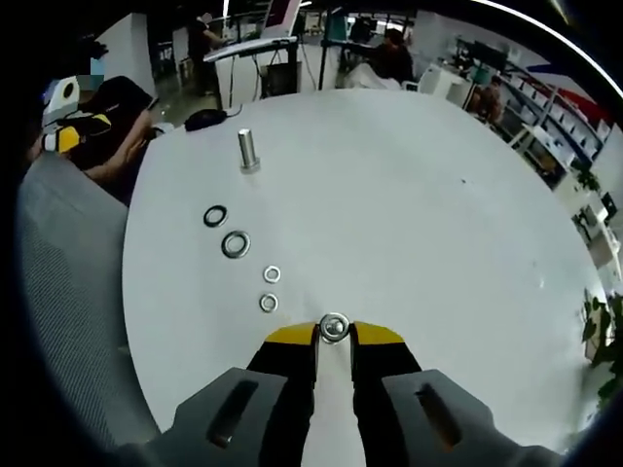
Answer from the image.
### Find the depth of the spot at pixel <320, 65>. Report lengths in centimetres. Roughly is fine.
It's 149 centimetres away.

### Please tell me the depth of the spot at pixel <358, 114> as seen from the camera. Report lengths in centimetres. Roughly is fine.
About 45 centimetres from the camera.

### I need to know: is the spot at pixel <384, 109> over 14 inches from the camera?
yes

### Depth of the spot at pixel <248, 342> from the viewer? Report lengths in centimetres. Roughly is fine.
17 centimetres, roughly.

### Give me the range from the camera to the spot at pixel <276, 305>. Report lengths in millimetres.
It's about 192 millimetres away.

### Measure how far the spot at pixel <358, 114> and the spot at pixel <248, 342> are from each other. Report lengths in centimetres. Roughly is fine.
Close to 51 centimetres.

